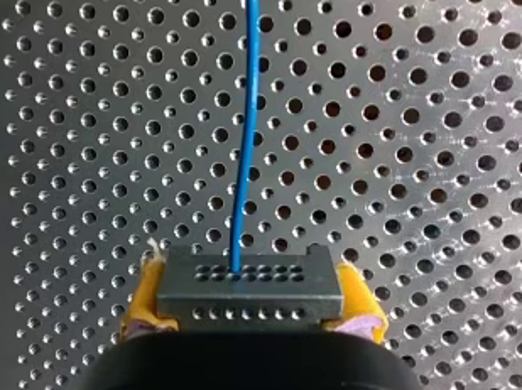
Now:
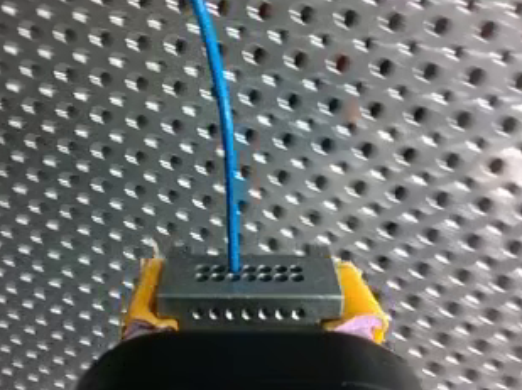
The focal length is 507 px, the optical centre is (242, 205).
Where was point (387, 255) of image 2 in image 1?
[520, 374]
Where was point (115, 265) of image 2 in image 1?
hidden
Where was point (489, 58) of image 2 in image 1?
out of view
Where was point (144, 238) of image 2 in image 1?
hidden
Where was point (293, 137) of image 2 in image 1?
[431, 264]
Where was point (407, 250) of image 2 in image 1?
out of view
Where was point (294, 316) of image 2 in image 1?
moved
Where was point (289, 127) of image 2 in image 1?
[429, 255]
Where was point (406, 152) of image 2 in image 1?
out of view
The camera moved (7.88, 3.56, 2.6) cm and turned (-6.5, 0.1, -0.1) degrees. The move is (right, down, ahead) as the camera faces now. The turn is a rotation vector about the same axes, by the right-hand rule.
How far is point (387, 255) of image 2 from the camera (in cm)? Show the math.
Match in image 1: (520, 374)
Lens distortion: small
With the camera's turn undone = (520, 374) rotated by (6.5, -0.1, 0.1) degrees = (510, 313)
Parallax in x = 510 - 387 = 123 px
Pixels from centre = 510 - 242 = 268 px
Depth = (focal length × move right - pixels from centre × move ahead) / parallax = (507 × 7.88 - 268 × 2.6) / 123 = (3995.16 - 696.8) / 123 = 3298.36 / 123 = 26.8 cm
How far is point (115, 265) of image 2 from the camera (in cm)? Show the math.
Match in image 1: hidden, so can't triangulate
Depth by eye ≈ 31.0 cm
